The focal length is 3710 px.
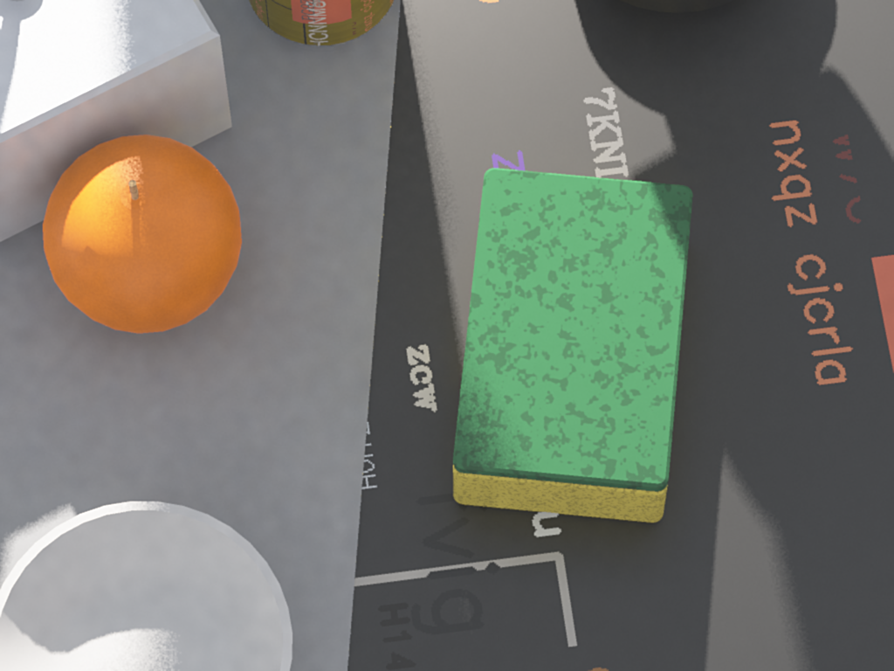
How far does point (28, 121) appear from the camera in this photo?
1.181 metres

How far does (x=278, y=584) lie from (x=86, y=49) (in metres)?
0.182

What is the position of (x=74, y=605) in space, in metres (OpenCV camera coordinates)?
(-0.119, 0.087, 1.189)

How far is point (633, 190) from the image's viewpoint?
3.973 feet

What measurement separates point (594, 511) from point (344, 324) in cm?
10.7

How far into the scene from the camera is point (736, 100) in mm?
1264

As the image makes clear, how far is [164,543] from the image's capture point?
1.189 m

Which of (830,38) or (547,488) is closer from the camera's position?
(547,488)

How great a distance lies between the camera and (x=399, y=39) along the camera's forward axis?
1.273 meters

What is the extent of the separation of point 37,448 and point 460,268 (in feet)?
0.501

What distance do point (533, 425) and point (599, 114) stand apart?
0.134m

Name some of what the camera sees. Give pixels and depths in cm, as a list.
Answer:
- sponge (573, 345): 119.1 cm

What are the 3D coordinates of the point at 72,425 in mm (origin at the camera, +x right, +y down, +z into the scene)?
(-123, 30, 1219)

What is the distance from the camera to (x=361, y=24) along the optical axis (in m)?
1.260

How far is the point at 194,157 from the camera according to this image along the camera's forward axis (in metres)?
1.201

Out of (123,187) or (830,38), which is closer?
(123,187)

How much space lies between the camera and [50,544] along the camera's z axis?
46.37 inches
